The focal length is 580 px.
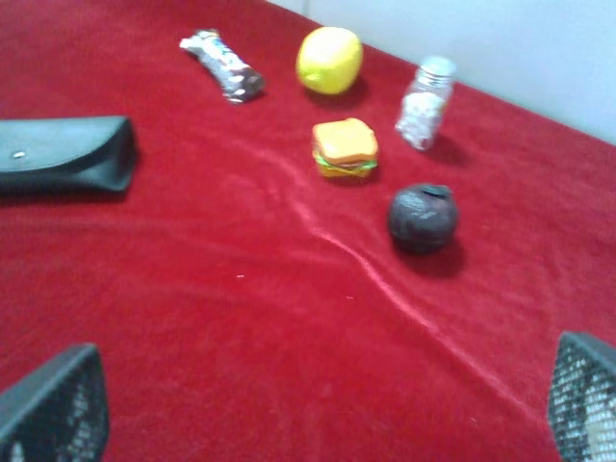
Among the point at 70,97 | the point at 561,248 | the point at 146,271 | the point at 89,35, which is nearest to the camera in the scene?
the point at 146,271

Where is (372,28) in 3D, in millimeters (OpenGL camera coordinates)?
(80, 248, -707)

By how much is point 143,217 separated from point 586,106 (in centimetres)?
47.3

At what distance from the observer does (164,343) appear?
422 millimetres

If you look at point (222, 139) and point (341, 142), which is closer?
point (341, 142)

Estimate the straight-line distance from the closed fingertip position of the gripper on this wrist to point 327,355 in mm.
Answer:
308

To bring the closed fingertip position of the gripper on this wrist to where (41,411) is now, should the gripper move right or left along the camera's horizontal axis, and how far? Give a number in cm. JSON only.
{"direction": "left", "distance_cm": 5.0}

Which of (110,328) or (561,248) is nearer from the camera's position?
(110,328)

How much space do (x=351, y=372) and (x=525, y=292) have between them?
0.540ft

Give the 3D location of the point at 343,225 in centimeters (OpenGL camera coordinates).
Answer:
(3.3, 0.7, -50.6)

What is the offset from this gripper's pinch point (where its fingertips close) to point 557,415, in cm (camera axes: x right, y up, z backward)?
(4.9, -0.8, -0.6)

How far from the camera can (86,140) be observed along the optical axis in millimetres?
497

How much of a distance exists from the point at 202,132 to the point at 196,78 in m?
0.092

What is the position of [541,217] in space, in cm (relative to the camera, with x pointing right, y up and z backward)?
(21.4, 1.5, -53.2)

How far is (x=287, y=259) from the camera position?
477 millimetres

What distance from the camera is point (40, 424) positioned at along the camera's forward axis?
0.329ft

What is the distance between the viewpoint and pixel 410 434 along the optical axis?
0.388m

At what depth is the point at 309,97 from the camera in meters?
0.627

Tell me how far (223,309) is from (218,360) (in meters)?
0.043

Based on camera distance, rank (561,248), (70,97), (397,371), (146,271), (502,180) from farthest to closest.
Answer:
(70,97)
(502,180)
(561,248)
(146,271)
(397,371)

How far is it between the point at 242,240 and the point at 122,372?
0.469 feet

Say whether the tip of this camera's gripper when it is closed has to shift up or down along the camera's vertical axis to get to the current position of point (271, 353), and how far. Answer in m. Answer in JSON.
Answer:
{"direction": "down", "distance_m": 0.056}

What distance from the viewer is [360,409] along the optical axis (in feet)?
1.305

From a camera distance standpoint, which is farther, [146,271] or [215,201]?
[215,201]

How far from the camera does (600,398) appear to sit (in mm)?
108

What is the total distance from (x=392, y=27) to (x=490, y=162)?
223 millimetres

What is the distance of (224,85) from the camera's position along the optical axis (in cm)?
61.4
